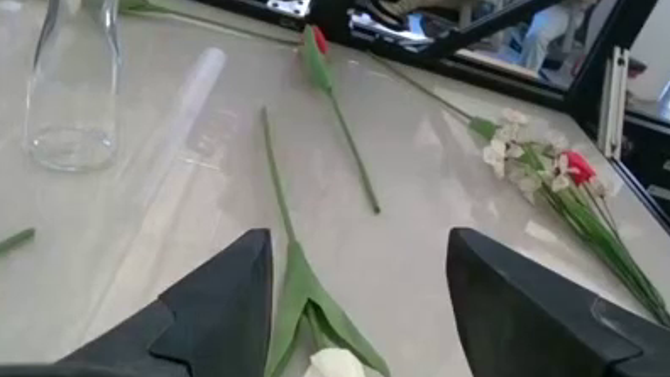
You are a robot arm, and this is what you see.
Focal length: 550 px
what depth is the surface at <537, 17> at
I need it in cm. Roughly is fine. Roughly 75 centimeters.
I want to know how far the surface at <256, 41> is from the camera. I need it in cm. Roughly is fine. 62 centimeters from the camera.
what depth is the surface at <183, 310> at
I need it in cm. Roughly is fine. Depth: 7 centimeters.
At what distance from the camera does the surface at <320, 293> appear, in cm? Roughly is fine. 28 centimeters from the camera.
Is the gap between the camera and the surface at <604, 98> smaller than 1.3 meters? Yes.
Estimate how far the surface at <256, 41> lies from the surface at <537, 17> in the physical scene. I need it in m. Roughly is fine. roughly 0.39 meters
